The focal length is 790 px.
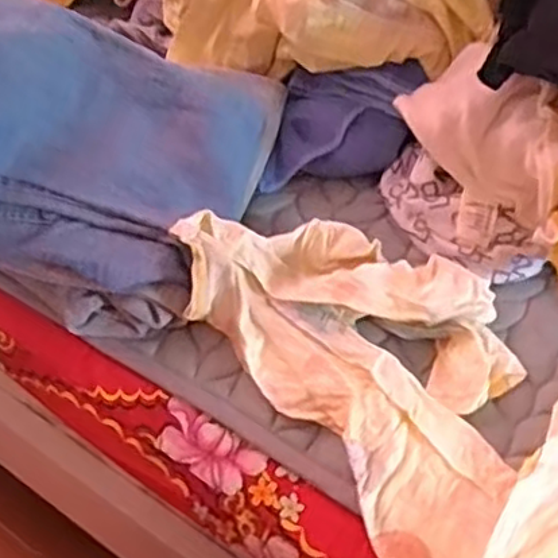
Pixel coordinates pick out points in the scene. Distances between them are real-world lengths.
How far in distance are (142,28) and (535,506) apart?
51.7 cm

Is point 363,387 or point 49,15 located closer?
point 363,387

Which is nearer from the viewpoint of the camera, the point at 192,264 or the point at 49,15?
the point at 192,264

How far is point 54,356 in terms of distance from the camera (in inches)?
21.74

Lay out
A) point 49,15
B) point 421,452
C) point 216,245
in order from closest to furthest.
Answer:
point 421,452, point 216,245, point 49,15

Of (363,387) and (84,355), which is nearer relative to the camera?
(363,387)

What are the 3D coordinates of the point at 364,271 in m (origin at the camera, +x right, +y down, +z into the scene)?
(0.055, -0.005, 0.519)

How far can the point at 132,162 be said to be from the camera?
1.853ft

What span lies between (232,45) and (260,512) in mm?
381

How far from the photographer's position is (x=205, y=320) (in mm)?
520

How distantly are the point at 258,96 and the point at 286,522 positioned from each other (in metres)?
0.313

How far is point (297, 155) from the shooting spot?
2.046 feet

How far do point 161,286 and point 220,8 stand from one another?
25.5 centimetres

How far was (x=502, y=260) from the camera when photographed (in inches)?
21.92

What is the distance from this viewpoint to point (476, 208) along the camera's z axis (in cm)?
55.9

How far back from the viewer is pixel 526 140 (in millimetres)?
535

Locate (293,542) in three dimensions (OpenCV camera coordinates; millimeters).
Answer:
(8, 159, 474)

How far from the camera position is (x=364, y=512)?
1.458ft

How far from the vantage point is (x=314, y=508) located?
468 millimetres

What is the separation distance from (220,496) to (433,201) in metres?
0.253

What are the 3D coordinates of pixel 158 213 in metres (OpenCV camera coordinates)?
(-0.083, -0.045, 0.538)

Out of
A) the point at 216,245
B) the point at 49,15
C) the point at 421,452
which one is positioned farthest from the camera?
the point at 49,15

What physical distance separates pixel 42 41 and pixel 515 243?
0.365 meters
